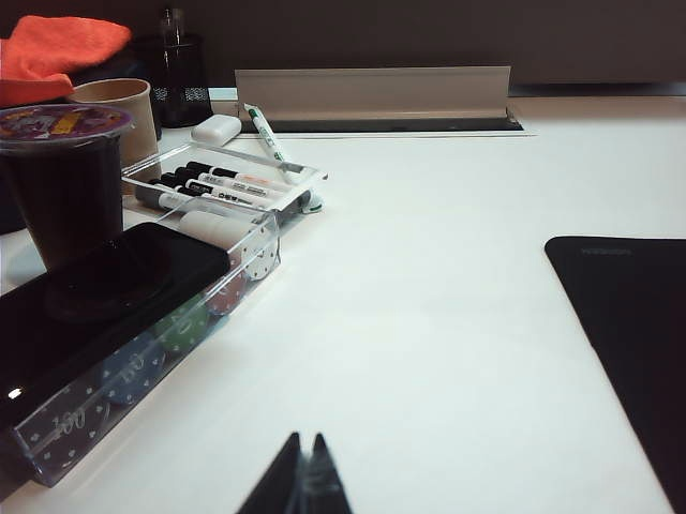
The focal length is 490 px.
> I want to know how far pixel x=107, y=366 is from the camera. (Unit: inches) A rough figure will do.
9 inches
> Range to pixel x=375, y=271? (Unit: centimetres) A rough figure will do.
36 centimetres
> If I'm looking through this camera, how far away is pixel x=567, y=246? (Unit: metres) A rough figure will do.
0.38 metres
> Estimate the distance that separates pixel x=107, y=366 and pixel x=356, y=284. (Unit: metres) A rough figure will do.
0.17 metres
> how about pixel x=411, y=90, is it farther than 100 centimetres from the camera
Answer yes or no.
no
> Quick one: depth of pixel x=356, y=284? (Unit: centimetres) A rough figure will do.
35 centimetres
